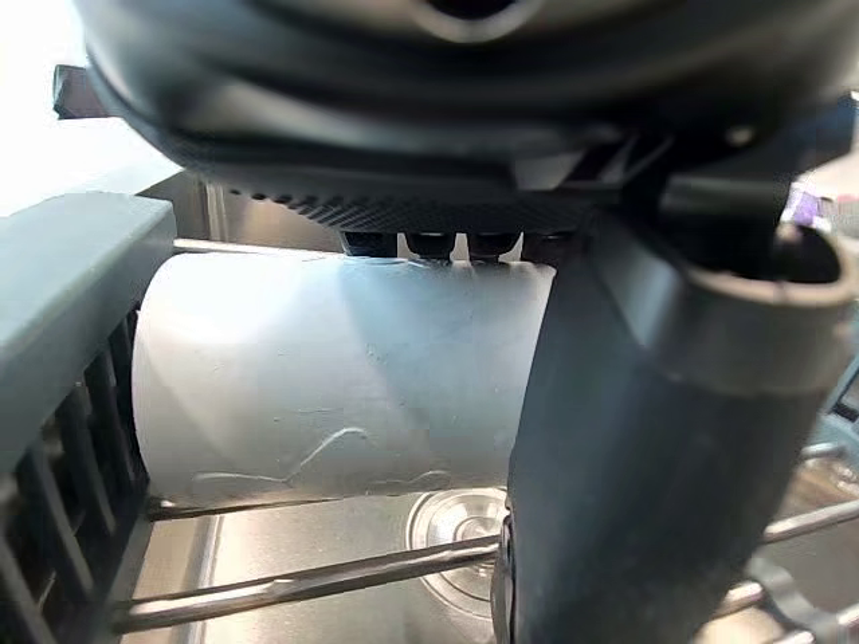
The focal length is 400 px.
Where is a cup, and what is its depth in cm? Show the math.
Location: (337, 364)
Endpoints: (339, 498), (344, 256)
Size in the image = √((344 - 339)² + (498 - 256)²) = 242 px
Real size ≈ 5.4 cm
Depth = focal length · real size / size in the image = 400 · 5.4 / 242 = 8.9 cm
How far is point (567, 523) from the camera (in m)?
0.06
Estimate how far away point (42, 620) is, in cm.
6.1
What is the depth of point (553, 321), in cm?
6.4
